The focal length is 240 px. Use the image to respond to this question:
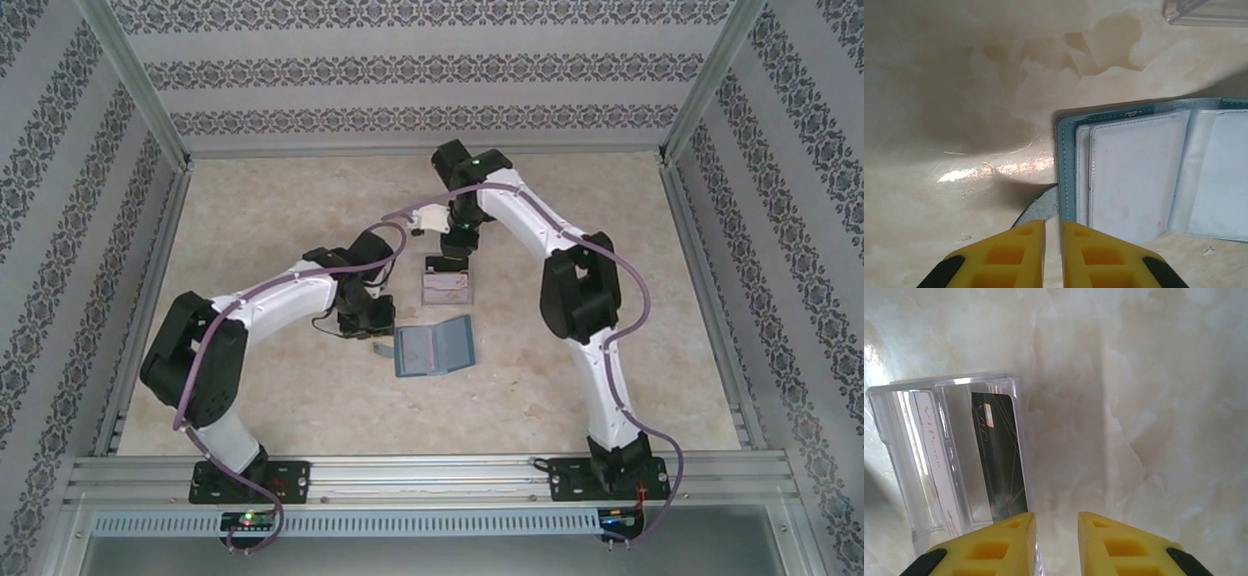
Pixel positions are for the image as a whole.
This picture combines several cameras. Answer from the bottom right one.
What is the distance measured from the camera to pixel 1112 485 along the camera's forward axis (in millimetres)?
173

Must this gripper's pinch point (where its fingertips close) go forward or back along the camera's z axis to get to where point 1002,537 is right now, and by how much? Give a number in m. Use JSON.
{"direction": "back", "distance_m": 0.023}

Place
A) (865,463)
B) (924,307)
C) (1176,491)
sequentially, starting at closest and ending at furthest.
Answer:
(924,307) → (865,463) → (1176,491)

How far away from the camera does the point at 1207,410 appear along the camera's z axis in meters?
0.16

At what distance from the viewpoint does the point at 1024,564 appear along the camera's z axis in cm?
6.7

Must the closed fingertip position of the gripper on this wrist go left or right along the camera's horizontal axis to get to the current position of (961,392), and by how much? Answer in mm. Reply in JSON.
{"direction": "left", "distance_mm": 59}

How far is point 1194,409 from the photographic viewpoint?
0.16 meters

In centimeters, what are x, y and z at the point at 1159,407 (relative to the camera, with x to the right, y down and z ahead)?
(7.1, -1.8, 16.1)

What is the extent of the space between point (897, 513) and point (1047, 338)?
6.19 inches

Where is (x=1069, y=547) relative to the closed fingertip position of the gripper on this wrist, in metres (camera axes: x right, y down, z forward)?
(0.010, 0.053, 0.091)

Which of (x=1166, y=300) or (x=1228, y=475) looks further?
(x=1228, y=475)

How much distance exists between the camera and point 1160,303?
0.471 ft

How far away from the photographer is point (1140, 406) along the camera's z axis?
160 millimetres

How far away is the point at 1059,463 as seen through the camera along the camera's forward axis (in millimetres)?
165

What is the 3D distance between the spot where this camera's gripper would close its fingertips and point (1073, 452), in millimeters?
75

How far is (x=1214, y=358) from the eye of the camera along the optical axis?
0.15 metres

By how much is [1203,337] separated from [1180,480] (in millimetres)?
101

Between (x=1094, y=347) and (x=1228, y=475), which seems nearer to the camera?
(x=1094, y=347)

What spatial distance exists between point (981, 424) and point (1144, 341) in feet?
0.37

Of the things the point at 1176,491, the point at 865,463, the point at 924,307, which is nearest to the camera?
the point at 924,307

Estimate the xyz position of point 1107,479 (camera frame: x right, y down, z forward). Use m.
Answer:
(0.037, 0.032, 0.172)

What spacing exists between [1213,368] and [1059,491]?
5.32 inches

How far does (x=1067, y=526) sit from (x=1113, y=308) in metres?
0.15

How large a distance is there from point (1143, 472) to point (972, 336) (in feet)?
0.48

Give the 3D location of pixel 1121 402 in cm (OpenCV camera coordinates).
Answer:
(4.3, -2.2, 15.8)

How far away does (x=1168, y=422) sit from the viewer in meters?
0.16

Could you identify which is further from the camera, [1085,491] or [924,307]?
[1085,491]
